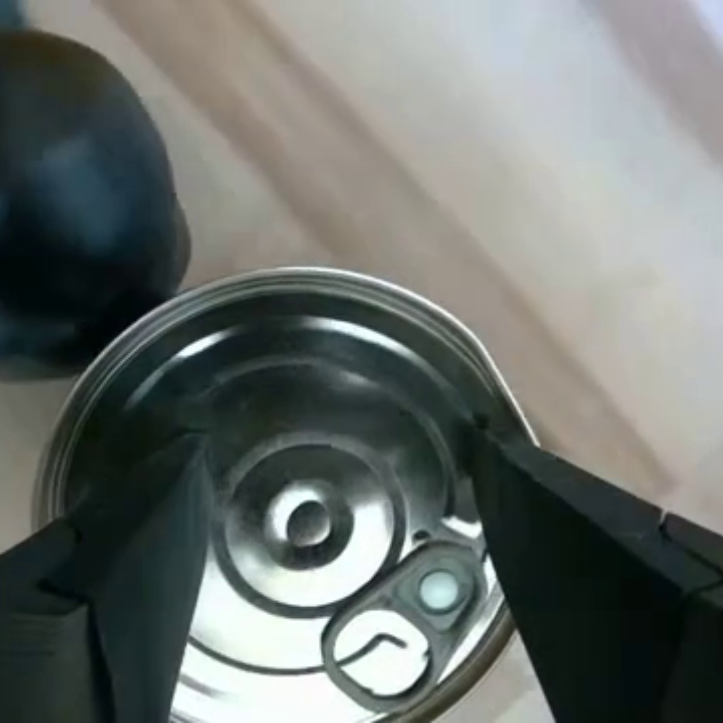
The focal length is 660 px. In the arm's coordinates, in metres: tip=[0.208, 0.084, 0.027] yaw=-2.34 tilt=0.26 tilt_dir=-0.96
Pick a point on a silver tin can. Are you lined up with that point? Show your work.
Silver tin can: pixel (354, 625)
Spot straight below the gripper: (359, 467)
Gap right in the picture ≈ 0.000 m
Gap up in the picture ≈ -0.027 m
Picture right, in the arm's axes = (cos(yaw), sin(yaw)) = (cos(-2.34), sin(-2.34)) = (-0.696, -0.718)
Picture up, in the arm's axes = (-sin(yaw), cos(yaw)) = (0.718, -0.696)
Move = gap right × picture right + gap up × picture up = 0.000 × (-0.696, -0.718) + (-0.027) × (0.718, -0.696) = (-0.019, 0.019) m
New position = tip + move = (0.208, 0.084) + (-0.019, 0.019) = (0.189, 0.103) m
Distance to move = √((-0.019)² + 0.019²) = 0.027 m
Lined up (within 0.02 m)? 0.027 ≥ 0.02, so no
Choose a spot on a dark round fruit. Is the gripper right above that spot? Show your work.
Dark round fruit: pixel (7, 227)
Spot straight below the gripper: (359, 467)
Gap right in the picture ≈ -0.052 m
Gap up in the picture ≈ 0.038 m
Picture right, in the arm's axes = (cos(yaw), sin(yaw)) = (cos(-2.34), sin(-2.34)) = (-0.696, -0.718)
Picture up, in the arm's axes = (-sin(yaw), cos(yaw)) = (0.718, -0.696)
Move = gap right × picture right + gap up × picture up = -0.052 × (-0.696, -0.718) + 0.038 × (0.718, -0.696) = (0.063, 0.011) m
New position = tip + move = (0.208, 0.084) + (0.063, 0.011) = (0.271, 0.095) m
Distance to move = √(0.063² + 0.011²) = 0.064 m
Lined up (within 0.02 m)? 0.064 ≥ 0.02, so no
